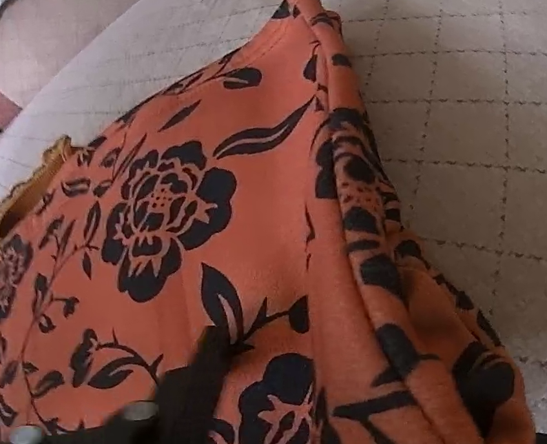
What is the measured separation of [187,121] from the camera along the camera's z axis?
0.20 meters

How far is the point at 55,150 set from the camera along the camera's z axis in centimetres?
27.9

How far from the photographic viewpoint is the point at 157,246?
16.5 cm

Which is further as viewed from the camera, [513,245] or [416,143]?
[416,143]

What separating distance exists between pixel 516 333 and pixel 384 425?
0.07m

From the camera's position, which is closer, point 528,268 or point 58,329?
point 528,268

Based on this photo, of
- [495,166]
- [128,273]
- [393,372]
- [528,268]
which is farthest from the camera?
[128,273]

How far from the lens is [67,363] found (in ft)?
0.55

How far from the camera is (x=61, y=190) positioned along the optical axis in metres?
0.26

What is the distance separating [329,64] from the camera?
14.9 centimetres

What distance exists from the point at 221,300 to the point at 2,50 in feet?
2.12

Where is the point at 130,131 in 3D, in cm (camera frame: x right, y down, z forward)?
(-8.6, -5.4, 22.4)

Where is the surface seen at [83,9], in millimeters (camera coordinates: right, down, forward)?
(-297, -327, 501)

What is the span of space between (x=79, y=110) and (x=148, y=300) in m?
0.31

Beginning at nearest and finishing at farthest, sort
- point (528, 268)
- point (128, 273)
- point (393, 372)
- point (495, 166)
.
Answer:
point (393, 372)
point (528, 268)
point (495, 166)
point (128, 273)

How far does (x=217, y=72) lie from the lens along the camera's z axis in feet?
0.72

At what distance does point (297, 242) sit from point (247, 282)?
0.073 feet

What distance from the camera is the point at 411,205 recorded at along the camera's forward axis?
149 mm

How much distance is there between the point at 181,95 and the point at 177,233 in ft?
0.32

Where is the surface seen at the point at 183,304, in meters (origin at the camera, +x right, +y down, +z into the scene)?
(-0.034, 0.031, 0.145)

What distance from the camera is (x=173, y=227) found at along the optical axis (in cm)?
16.5

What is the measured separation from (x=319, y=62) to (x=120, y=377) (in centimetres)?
15.2

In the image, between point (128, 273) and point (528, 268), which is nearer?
point (528, 268)
